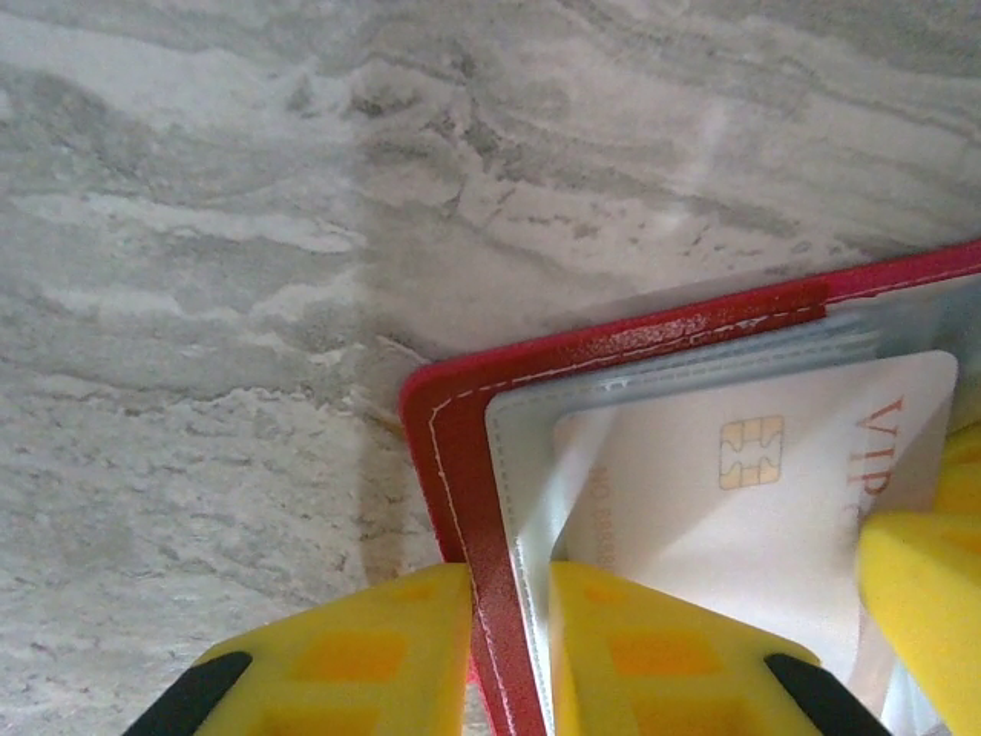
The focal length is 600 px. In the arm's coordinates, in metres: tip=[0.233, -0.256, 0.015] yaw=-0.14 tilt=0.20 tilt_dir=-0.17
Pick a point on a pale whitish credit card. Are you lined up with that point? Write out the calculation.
Pale whitish credit card: pixel (738, 520)
Where the gripper would land: (506, 595)
Error right in the image ≈ 0.035 m
Error up in the image ≈ 0.012 m
Image right, in the arm's axes = (cos(yaw), sin(yaw)) = (cos(-0.14), sin(-0.14)) = (0.990, -0.140)
Image up, in the arm's axes = (-sin(yaw), cos(yaw)) = (0.140, 0.990)
Move = error right × image right + error up × image up = 0.035 × (0.990, -0.140) + 0.012 × (0.140, 0.990) = (0.036, 0.007) m
Goal = tip + move = (0.233, -0.256) + (0.036, 0.007) = (0.269, -0.249) m
Distance to move = √(0.036² + 0.007²) = 0.037 m
Lined up (within 0.02 m)? 0.037 ≥ 0.02, so no
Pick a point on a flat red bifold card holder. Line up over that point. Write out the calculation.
Flat red bifold card holder: pixel (457, 462)
Where the gripper would land: (506, 595)
Error right in the image ≈ -0.007 m
Error up in the image ≈ 0.026 m
Image right, in the arm's axes = (cos(yaw), sin(yaw)) = (cos(-0.14), sin(-0.14)) = (0.990, -0.140)
Image up, in the arm's axes = (-sin(yaw), cos(yaw)) = (0.140, 0.990)
Move = error right × image right + error up × image up = -0.007 × (0.990, -0.140) + 0.026 × (0.140, 0.990) = (-0.003, 0.027) m
Goal = tip + move = (0.233, -0.256) + (-0.003, 0.027) = (0.230, -0.229) m
Distance to move = √((-0.003)² + 0.027²) = 0.027 m
Already lined up (within 0.02 m)? 0.027 ≥ 0.02, so no
